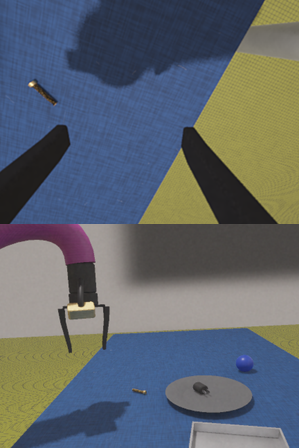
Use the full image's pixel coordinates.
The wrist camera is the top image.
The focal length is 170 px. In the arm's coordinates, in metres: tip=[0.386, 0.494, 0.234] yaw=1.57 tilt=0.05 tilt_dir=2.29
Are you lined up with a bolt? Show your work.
Bolt: pixel (41, 92)
Going straight down, the gripper lands at: (130, 81)
Gap right in the picture ≈ -0.135 m
Gap up in the picture ≈ -0.015 m
Picture right, in the arm's axes = (cos(yaw), sin(yaw)) = (cos(1.57), sin(1.57)) = (0.001, 1.000)
Picture up, in the arm's axes = (-sin(yaw), cos(yaw)) = (-1.000, 0.001)
Move = gap right · picture right + gap up · picture up = -0.135 · (0.001, 1.000) + (-0.015) · (-1.000, 0.001) = (0.015, -0.135) m
Target = tip + move = (0.386, 0.494) + (0.015, -0.135) = (0.401, 0.359) m
Distance to move = √(0.015² + (-0.135)²) = 0.136 m
Lined up (within 0.02 m)? 0.136 ≥ 0.02, so no
